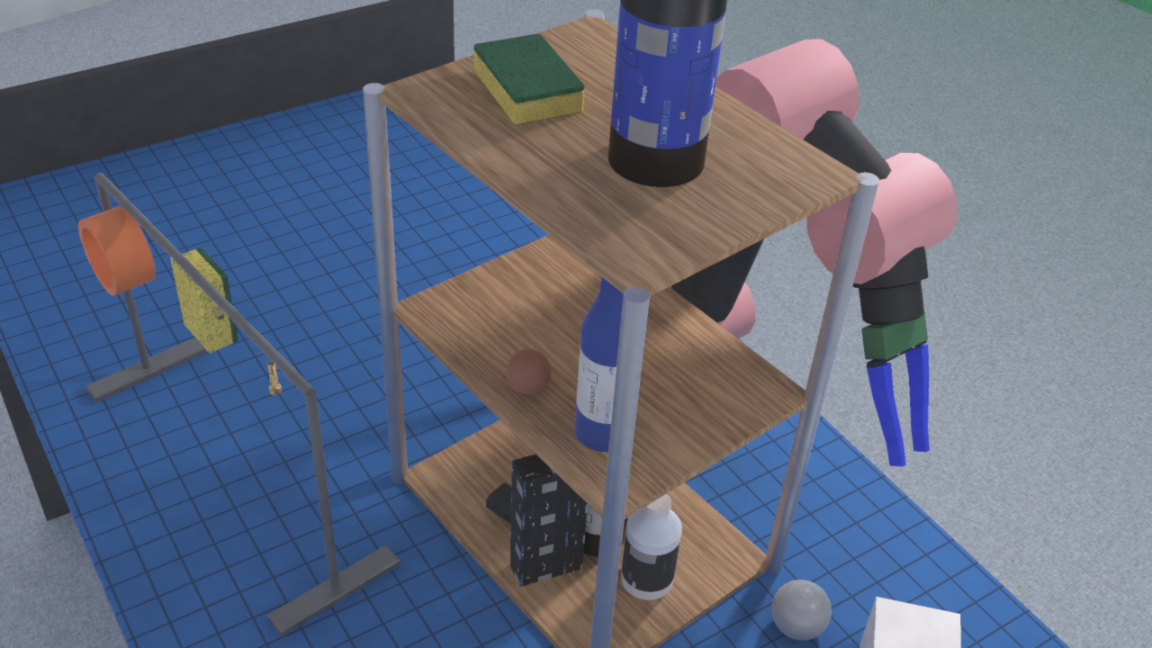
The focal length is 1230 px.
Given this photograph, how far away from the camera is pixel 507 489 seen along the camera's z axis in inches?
59.36

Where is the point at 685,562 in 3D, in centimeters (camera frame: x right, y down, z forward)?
(13.0, 28.4, 146.5)

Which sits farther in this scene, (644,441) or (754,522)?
(754,522)

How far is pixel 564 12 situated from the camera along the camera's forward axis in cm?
421.2

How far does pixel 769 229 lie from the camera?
41.33 inches

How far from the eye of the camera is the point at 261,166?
206.1cm

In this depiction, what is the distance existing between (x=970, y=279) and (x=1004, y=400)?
1.481 feet

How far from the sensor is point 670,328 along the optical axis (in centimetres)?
136.3

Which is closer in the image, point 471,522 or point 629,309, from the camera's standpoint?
point 629,309

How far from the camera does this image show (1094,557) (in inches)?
98.93

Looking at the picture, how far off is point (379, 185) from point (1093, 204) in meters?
2.792

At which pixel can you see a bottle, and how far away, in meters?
[651,550], 1.363 meters

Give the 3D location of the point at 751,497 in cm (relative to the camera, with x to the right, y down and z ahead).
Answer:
(22.2, 22.0, 156.0)

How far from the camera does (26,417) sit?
7.478 feet

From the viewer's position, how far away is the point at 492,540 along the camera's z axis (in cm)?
147.6

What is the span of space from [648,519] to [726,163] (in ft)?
1.434

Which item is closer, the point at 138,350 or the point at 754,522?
the point at 754,522

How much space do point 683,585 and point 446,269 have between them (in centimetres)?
66.9

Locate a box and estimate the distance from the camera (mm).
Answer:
(544, 523), 1366 mm
